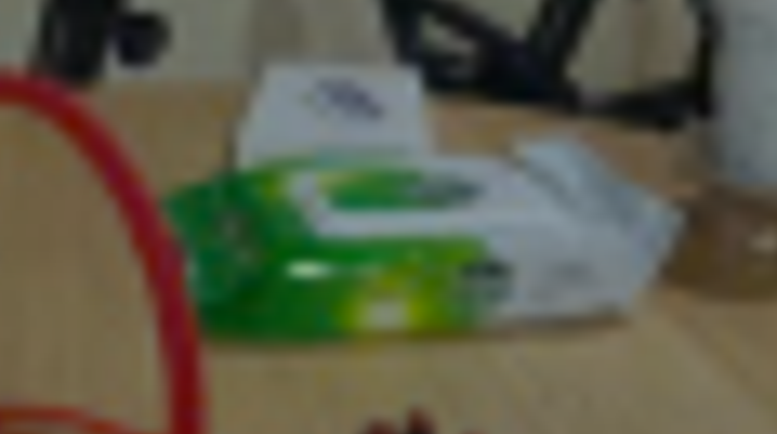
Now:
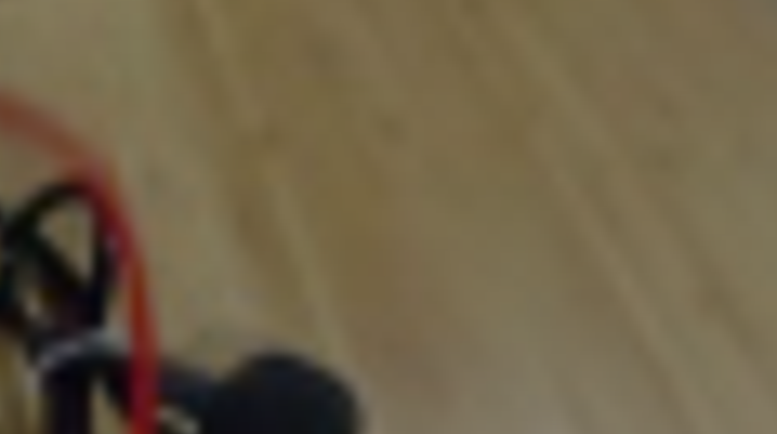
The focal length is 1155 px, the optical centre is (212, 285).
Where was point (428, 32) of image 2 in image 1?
out of view
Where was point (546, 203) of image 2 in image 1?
out of view
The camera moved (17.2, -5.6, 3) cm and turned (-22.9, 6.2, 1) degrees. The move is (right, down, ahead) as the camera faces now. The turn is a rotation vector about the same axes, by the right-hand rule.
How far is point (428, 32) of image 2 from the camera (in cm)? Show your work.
In image 1: out of view, so can't triangulate
Estimated depth: about 41.2 cm
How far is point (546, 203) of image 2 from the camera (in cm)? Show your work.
In image 1: out of view, so can't triangulate
Estimated depth: about 35.2 cm
